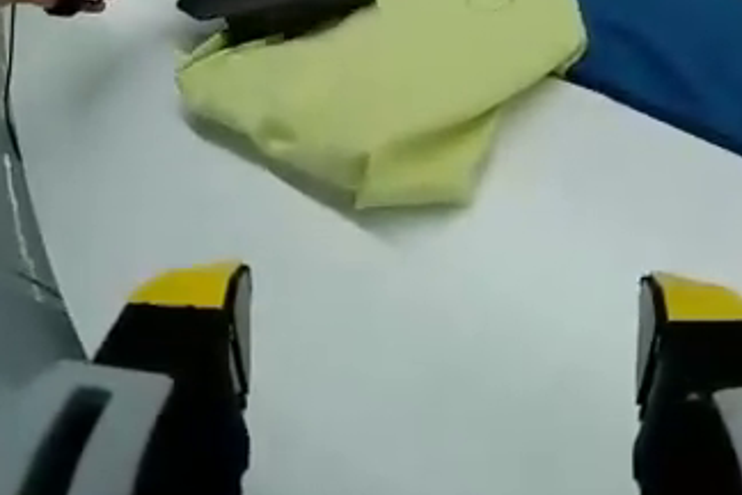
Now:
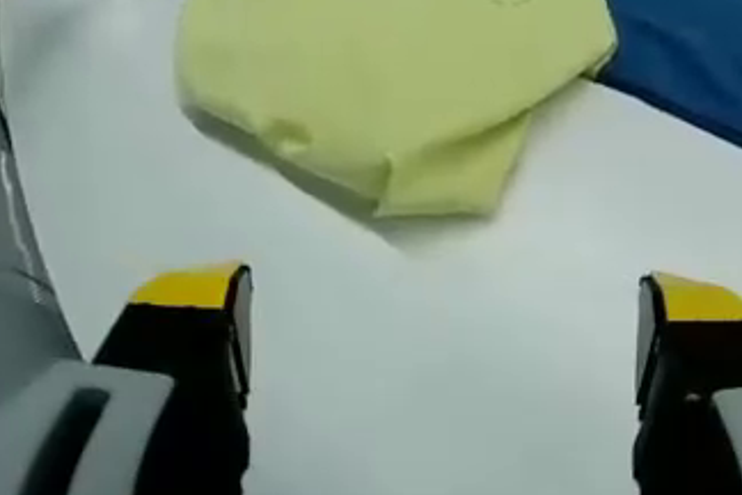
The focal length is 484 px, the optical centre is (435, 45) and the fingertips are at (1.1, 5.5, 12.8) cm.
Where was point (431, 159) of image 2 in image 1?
[406, 154]
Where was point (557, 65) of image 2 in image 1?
[529, 64]
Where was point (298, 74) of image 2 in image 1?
[286, 79]
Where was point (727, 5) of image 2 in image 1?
[698, 6]
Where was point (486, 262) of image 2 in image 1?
[463, 252]
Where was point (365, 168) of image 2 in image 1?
[345, 162]
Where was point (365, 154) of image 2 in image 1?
[346, 150]
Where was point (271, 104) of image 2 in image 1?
[261, 106]
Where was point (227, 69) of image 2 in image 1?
[222, 76]
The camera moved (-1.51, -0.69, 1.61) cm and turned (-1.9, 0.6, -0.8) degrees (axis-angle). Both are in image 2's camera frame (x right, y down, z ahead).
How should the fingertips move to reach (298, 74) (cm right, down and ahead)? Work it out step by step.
Same point in image 1: (286, 79)
Lens distortion: small
Without the rotation = (286, 79) rotated by (1.9, -0.6, 0.8) degrees = (280, 61)
Disparity in x = 280 - 298 = -18 px
Pixels from centre = 280 - 435 = -155 px
Depth = (focal length * move right - pixels from centre * move ahead) / disparity = (484 * (-1.51) - (-155) * 1.61) / (-18) = (-730.84 - (-249.55)) / (-18) = -481.29 / (-18) = 26.7 cm
Right of the camera ~ -7.8 cm
Down from the camera ~ 1.6 cm
From the fingertips = (right, down, depth) - fingertips = (-7.8, 1.6, 26.7) - (1.1, 5.5, 12.8) = (-8.9, -3.9, 13.9) cm
Would the fingertips close on that exact spot? no
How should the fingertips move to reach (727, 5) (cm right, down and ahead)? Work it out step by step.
Same point in image 1: (698, 6)
Lens distortion: too large to triangulate
Estimated depth ~ 25.9 cm
Right of the camera ~ 17.9 cm
Down from the camera ~ -2.5 cm
From the fingertips = (right, down, depth) - fingertips = (17.9, -2.5, 25.9) - (1.1, 5.5, 12.8) = (16.8, -8.0, 13.1) cm
Would the fingertips close on that exact spot? no
